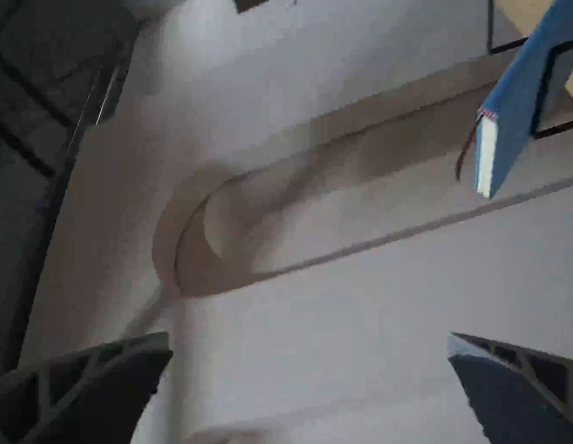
Q: Between the spot at pixel (22,2) and the blue book at pixel (542,61), what's closest to the camera?
(A) the blue book at pixel (542,61)
(B) the spot at pixel (22,2)
A: A
Q: From the camera's point of view, which is nearer: the spot at pixel (287,330) or the spot at pixel (73,261)?
(A) the spot at pixel (73,261)
(B) the spot at pixel (287,330)
A: B
Q: Camera-to-spot at pixel (3,325) range?
(A) 1.01 m
(B) 2.20 m
A: B
Q: Which of the spot at pixel (299,317) and the spot at pixel (205,185) is the camera farther from?
(A) the spot at pixel (205,185)
(B) the spot at pixel (299,317)
A: A
Q: Is the spot at pixel (445,244) less than 0.9 m away from where the picture was taken?
(A) Yes
(B) No
A: B
Q: What's the straight distance from the blue book at pixel (542,61) over to the spot at pixel (205,185)?
(A) 3.27 m
(B) 2.08 m
A: B
